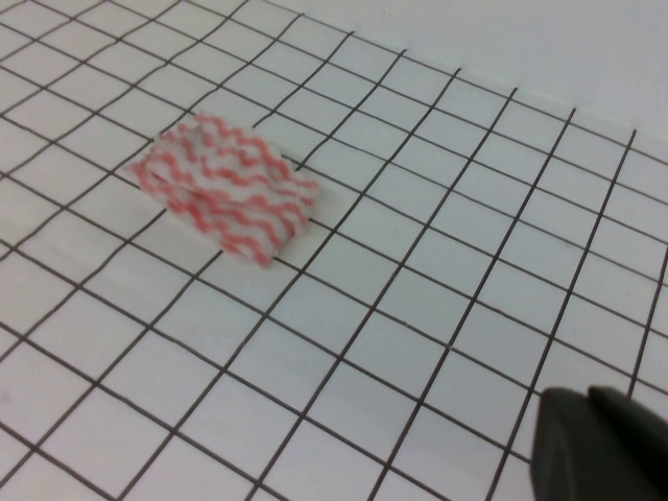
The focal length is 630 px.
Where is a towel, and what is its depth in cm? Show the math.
Location: (224, 189)
Edge pixels: (162, 134), (298, 235)
Apparent size = sqrt((298 - 162)^2 + (235 - 134)^2) = 169 px
True size: about 11.0 cm
Distance = focal length * true size / apparent size = 630 * 11.0 / 169 = 41.0 cm
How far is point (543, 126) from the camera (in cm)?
47.2
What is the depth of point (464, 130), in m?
0.46
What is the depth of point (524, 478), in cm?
30.9
